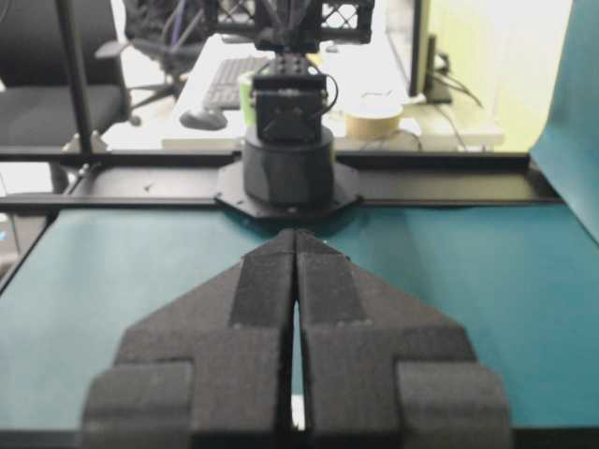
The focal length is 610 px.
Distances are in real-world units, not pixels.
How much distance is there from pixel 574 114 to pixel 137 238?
0.427 meters

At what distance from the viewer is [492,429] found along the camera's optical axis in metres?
0.077

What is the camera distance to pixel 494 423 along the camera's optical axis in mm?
78

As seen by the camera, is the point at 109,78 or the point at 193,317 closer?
the point at 193,317

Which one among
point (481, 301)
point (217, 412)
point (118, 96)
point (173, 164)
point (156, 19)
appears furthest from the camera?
point (156, 19)

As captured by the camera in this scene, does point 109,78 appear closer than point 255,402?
No

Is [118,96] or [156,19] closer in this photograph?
[118,96]

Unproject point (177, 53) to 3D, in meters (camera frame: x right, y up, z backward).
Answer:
(-0.512, 0.778, -2.632)

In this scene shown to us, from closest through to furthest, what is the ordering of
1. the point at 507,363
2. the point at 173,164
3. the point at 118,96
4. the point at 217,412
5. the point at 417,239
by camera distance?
the point at 217,412 → the point at 507,363 → the point at 417,239 → the point at 173,164 → the point at 118,96

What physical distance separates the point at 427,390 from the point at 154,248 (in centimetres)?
46.2

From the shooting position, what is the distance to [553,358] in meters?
0.392

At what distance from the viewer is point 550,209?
0.576 m

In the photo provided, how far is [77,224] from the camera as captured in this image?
0.556 metres

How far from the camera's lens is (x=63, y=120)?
1.623m

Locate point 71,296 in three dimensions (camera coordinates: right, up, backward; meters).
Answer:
(-0.169, -0.048, -0.459)

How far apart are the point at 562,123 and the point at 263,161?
309 millimetres

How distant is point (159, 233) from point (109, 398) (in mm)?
475

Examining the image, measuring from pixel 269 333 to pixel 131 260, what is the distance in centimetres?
42.9

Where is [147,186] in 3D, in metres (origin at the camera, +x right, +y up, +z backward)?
(-0.156, 0.049, -0.639)

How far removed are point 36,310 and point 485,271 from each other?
1.124 ft

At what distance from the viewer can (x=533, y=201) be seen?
0.586m

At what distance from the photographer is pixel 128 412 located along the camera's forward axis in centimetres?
7.8

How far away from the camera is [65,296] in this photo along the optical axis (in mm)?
459
